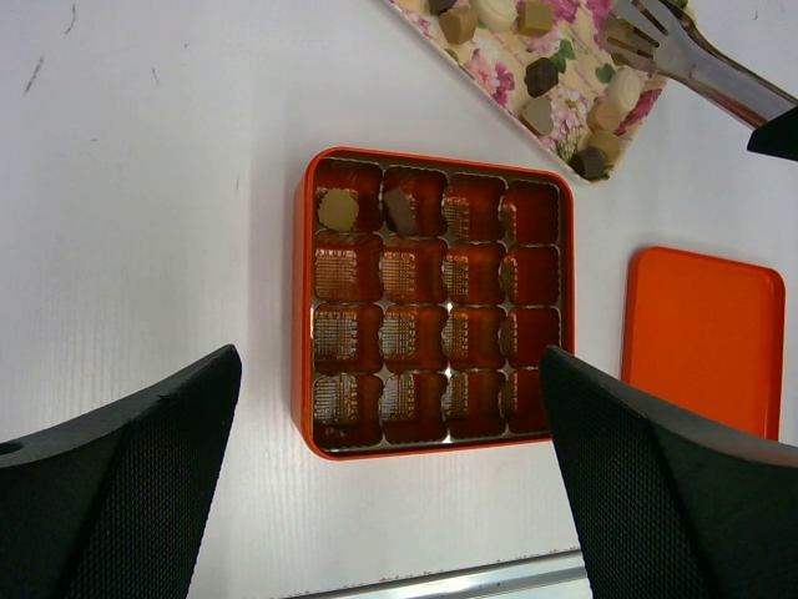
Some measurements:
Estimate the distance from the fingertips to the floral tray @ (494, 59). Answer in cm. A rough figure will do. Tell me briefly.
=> 32 centimetres from the fingertips.
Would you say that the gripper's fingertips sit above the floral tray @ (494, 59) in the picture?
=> No.
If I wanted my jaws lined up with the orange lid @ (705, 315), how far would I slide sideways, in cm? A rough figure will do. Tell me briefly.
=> Approximately 28 centimetres to the right.
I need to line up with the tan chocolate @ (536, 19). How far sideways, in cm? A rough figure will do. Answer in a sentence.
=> That's 11 centimetres to the right.
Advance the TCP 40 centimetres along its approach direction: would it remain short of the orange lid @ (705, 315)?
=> no
